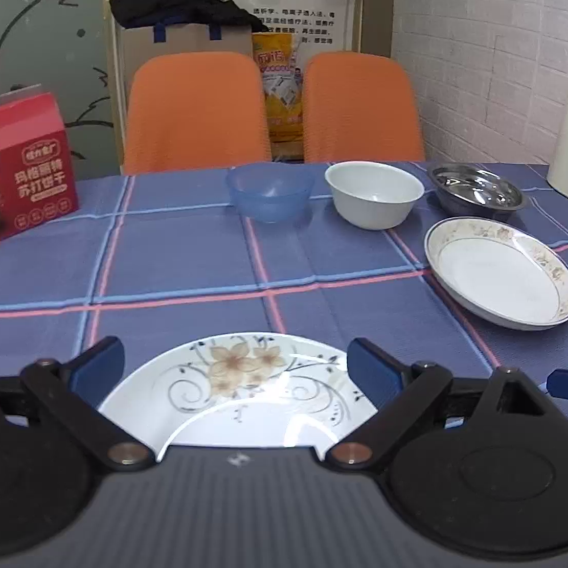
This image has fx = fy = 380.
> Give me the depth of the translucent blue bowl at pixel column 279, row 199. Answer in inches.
roughly 15.3 inches
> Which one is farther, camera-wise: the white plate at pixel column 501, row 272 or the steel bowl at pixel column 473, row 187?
the steel bowl
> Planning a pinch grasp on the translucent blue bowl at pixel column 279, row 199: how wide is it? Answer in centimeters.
roughly 8.5 centimeters
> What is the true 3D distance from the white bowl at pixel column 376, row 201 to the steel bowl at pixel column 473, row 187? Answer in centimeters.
roughly 20.6 centimeters
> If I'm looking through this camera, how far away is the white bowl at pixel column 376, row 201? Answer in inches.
roughly 14.4 inches
